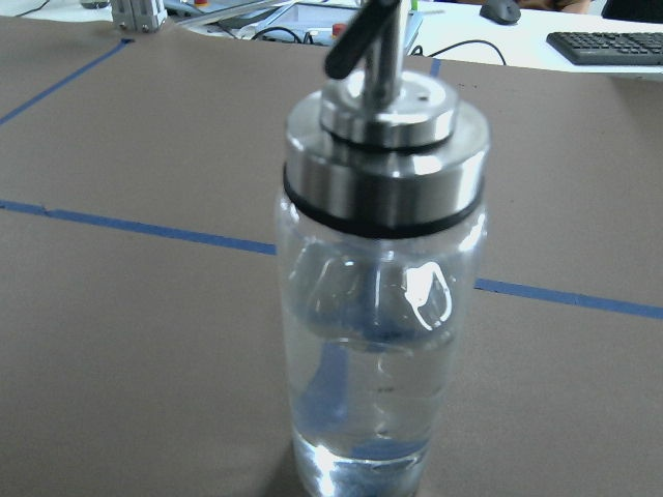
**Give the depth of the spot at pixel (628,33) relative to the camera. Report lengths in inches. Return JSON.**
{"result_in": 38.4}

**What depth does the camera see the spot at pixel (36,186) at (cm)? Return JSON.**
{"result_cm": 38.1}

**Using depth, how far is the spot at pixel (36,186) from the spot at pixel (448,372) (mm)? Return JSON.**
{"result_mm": 344}

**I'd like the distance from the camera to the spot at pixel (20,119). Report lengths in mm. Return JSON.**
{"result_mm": 466}

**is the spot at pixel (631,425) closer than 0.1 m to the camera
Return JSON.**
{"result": false}

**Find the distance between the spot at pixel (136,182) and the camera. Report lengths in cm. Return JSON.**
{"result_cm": 38.9}

